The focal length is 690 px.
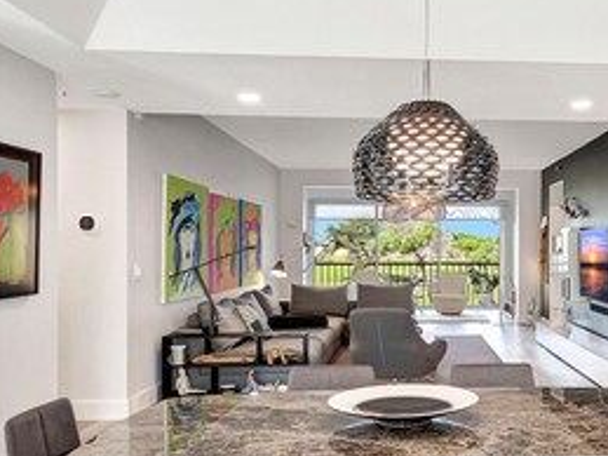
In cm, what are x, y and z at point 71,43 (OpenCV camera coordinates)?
(-112, -93, 388)

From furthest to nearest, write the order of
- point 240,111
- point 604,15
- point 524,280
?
point 524,280, point 240,111, point 604,15

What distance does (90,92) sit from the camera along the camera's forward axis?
5008 millimetres

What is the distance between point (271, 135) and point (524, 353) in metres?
4.12

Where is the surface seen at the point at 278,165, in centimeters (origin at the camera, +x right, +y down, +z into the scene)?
(-32, -99, 1136)

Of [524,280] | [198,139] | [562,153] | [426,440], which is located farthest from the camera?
[524,280]

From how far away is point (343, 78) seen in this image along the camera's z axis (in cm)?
416

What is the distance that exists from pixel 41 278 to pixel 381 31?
2444 millimetres

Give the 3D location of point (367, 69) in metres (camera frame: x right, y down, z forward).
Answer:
(0.38, -0.90, 3.94)

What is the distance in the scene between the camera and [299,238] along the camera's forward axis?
1176 cm

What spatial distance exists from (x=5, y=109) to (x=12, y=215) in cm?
57

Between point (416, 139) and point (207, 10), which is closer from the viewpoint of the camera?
point (416, 139)

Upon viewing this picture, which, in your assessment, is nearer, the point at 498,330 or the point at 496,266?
the point at 498,330

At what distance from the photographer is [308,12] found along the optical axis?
12.2ft

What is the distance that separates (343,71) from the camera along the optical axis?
4.01m

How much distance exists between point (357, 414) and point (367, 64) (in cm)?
217

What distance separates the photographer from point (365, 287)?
9005mm

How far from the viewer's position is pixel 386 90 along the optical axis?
171 inches

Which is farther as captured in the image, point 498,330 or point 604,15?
point 498,330

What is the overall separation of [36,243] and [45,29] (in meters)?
1.28

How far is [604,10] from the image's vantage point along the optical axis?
347 cm

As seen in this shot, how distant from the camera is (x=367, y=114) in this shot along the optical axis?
5.07 meters

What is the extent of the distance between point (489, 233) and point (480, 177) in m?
10.5
